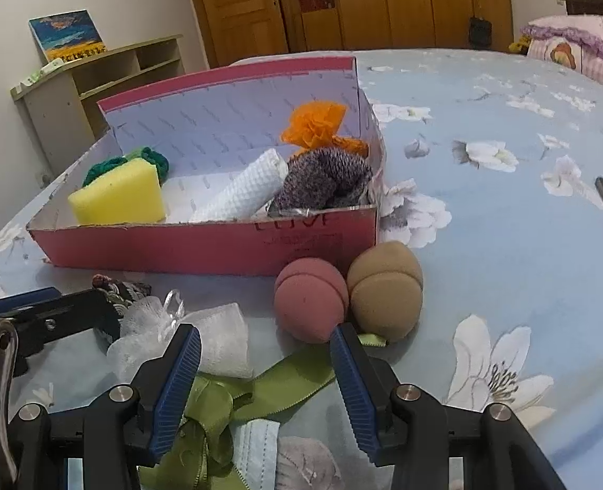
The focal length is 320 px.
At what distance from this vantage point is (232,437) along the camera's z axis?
117 mm

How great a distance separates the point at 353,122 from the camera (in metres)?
0.29

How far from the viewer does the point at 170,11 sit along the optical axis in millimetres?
2241

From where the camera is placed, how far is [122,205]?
0.681ft

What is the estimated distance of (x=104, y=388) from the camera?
14.6 centimetres

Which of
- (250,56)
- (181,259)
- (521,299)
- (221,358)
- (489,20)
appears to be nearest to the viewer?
(221,358)

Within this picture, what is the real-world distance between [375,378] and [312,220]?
3.71 inches

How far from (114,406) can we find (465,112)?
0.48m

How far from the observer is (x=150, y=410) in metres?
0.07

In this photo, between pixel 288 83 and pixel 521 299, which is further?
pixel 288 83

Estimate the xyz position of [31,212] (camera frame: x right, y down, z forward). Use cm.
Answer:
(-36.0, -4.6, 32.4)

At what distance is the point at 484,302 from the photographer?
0.16 meters

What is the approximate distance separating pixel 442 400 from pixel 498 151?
24.8 cm

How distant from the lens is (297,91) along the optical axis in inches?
10.61

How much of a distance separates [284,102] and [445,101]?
1.023 feet

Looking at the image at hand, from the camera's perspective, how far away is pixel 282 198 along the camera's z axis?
180 millimetres

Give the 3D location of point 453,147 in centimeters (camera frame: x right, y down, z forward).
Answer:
(14.5, -9.1, 27.3)

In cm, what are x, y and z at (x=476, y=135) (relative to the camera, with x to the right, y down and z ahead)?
(19.0, -11.6, 29.8)

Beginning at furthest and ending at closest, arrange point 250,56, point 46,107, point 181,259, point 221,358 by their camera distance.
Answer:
point 250,56 → point 46,107 → point 181,259 → point 221,358

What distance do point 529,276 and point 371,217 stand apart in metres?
0.11

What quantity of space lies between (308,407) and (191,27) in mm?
3594

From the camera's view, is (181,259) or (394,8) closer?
(181,259)
